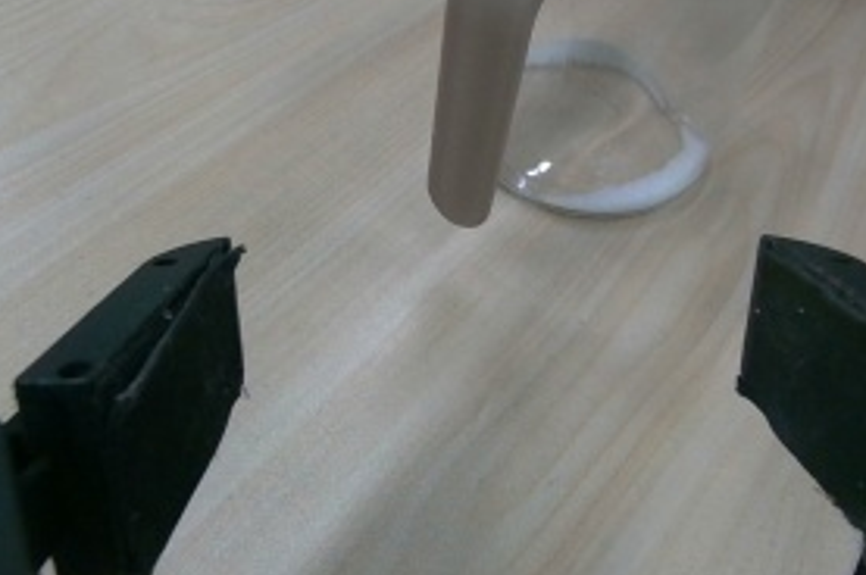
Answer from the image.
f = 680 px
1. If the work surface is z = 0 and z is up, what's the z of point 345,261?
0.0 in
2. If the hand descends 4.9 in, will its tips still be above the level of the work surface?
No
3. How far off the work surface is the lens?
6.0 in
